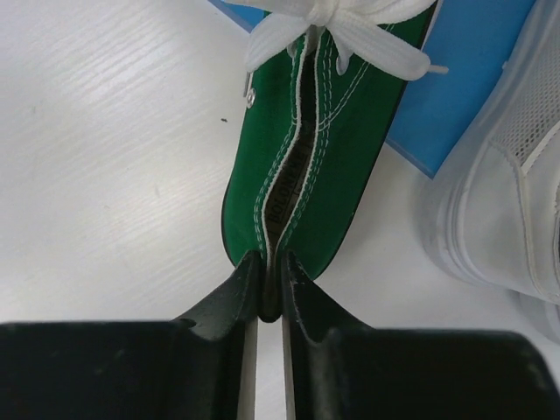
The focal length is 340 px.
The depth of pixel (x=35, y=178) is 20.4 cm.
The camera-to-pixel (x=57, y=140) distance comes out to 20.2 cm.
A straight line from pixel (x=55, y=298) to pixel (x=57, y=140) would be 9.7 cm long.
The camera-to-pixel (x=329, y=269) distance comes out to 21.1 cm.
